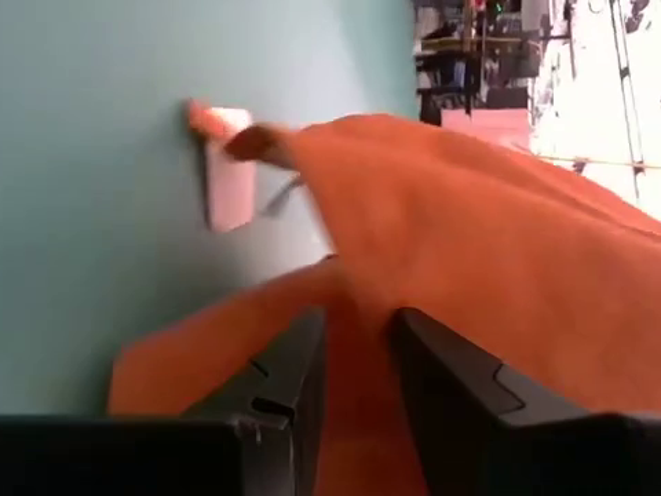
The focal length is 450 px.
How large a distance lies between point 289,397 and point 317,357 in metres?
0.02

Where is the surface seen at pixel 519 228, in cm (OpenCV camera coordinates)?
(5.3, -0.6, 12.7)

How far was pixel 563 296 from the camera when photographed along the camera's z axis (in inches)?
4.75

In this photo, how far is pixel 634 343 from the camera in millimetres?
116

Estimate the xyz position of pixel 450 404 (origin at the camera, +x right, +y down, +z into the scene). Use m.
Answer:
(0.019, 0.025, 0.071)

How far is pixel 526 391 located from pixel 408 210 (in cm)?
6.6

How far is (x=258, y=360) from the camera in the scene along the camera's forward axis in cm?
7.5

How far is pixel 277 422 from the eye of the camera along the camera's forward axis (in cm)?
5.5

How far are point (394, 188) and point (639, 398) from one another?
3.18 inches

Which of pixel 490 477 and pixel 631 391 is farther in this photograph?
pixel 631 391

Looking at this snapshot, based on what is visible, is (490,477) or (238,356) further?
(238,356)

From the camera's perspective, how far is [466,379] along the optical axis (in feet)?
0.22

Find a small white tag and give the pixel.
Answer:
(226,186)

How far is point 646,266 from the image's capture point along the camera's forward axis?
0.402 ft

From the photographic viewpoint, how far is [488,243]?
0.12 metres

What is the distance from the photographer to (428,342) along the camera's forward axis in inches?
3.23

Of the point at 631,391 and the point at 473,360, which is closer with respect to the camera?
the point at 473,360

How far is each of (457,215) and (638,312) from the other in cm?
5.3
